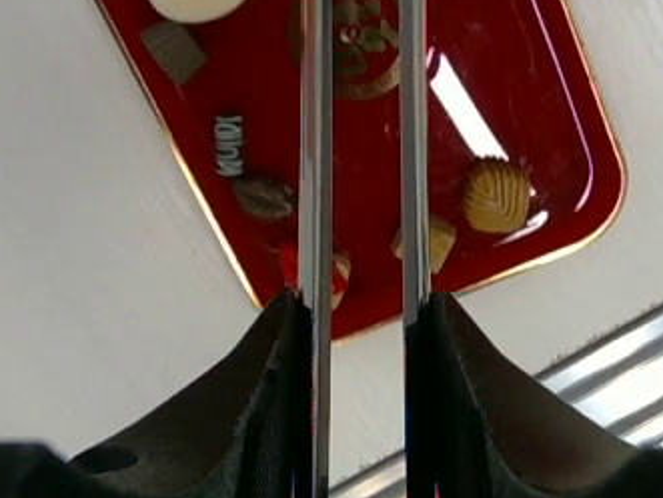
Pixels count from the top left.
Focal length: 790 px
If you stretched a string from the spot at pixel (619,421) straight to the spot at pixel (151,461), how long would it be? (Unit: cm)
Answer: 34.9
what is distance of the spot at pixel (197,415) to the camera
(Unit: cm)
Answer: 9.1
The spot at pixel (205,433) and the spot at pixel (197,415): distance? (Unit: cm)
Answer: 0.6
How far is the spot at pixel (113,221) from me, looking through this camera? (Unit: cm)
Answer: 36.0
Can you tell me which is farther away, the spot at pixel (619,421) or the spot at pixel (205,433)?
Answer: spot at pixel (619,421)
